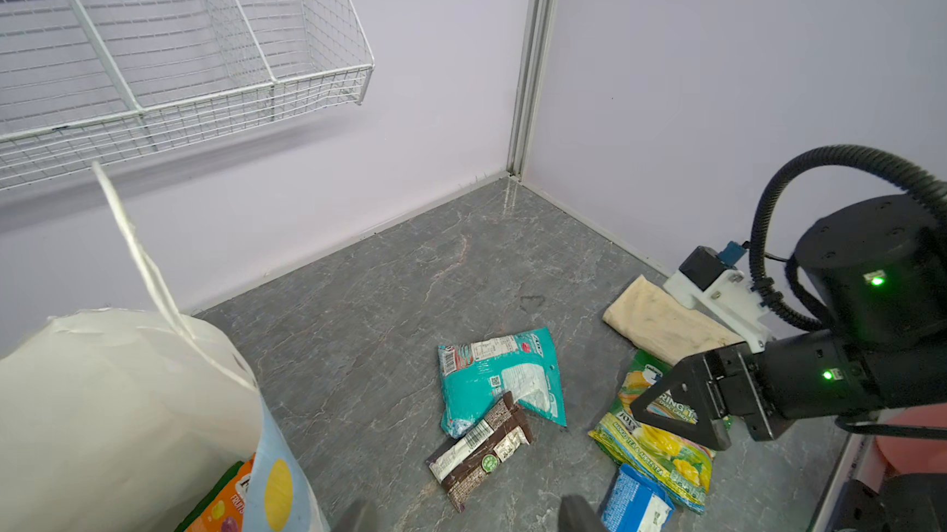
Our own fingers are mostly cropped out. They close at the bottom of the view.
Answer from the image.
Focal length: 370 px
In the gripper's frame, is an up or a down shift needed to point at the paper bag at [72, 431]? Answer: Down.
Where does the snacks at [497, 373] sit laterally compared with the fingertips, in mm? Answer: Right by 50 mm.
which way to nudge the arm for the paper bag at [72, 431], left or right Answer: Left.
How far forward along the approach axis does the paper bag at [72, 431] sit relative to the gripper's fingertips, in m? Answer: About 0.125 m.
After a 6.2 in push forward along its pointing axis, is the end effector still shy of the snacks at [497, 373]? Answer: Yes.
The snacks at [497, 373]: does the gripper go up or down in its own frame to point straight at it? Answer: Down.
